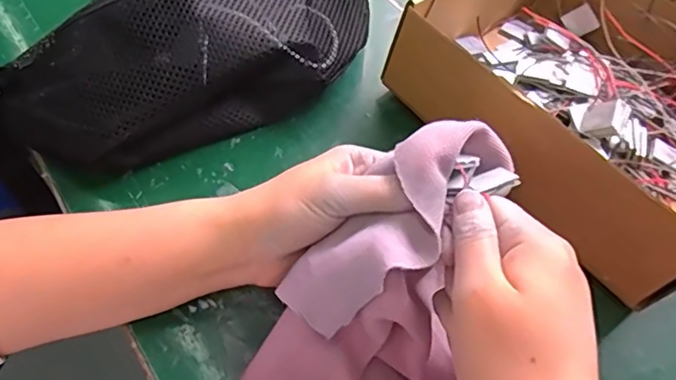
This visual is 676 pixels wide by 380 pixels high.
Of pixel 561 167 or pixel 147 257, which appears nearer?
pixel 147 257

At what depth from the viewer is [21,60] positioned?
1.099ft

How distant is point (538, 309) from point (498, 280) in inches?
0.65

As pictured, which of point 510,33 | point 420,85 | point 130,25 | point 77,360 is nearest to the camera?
point 130,25

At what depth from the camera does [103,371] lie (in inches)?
23.18

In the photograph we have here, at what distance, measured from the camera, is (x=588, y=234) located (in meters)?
0.32

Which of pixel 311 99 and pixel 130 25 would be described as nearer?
pixel 130 25

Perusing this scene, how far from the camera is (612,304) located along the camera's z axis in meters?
0.34

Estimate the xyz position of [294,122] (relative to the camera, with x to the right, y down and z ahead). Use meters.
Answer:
(-0.033, -0.049, 0.385)

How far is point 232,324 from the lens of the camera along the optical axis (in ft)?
1.01

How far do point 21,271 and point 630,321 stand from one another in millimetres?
327

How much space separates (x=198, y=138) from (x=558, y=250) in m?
0.23

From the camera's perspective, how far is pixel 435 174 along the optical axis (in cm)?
25.4

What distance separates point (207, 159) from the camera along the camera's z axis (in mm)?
361

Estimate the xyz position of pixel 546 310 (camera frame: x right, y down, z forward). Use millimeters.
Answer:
(73, 42, 211)

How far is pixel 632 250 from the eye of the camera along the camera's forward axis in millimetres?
317

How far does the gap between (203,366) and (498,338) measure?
0.531 ft

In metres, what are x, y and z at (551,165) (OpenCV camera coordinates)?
(0.115, -0.014, 0.318)

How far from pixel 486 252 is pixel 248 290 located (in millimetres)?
142

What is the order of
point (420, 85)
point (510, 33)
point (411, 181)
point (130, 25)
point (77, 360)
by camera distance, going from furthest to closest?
point (77, 360) → point (510, 33) → point (420, 85) → point (130, 25) → point (411, 181)

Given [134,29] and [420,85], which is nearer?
[134,29]

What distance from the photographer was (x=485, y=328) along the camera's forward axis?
0.21 m

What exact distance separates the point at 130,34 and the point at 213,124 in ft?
0.26
